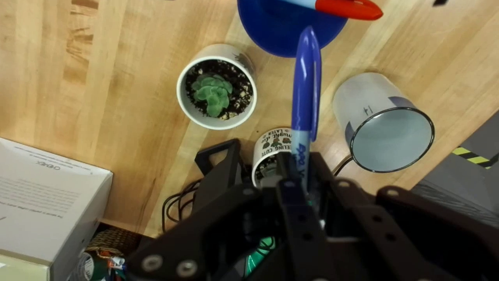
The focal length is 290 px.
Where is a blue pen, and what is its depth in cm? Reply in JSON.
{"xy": [305, 88], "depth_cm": 14.4}
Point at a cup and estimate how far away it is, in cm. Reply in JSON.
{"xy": [273, 34], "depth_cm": 22.9}
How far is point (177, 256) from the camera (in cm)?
8.4
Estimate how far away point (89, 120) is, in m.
0.368
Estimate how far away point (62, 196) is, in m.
0.361
